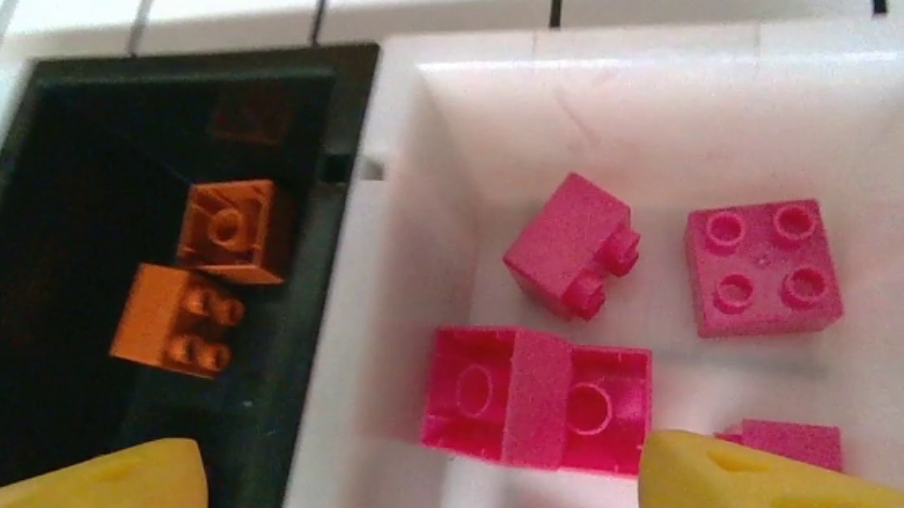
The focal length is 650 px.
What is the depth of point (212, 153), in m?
0.217
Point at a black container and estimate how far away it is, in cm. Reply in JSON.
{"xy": [18, 396], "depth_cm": 19.1}
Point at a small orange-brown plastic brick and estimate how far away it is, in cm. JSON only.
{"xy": [178, 316], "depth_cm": 20.5}
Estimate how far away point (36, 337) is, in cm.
19.5
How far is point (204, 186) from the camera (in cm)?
22.6
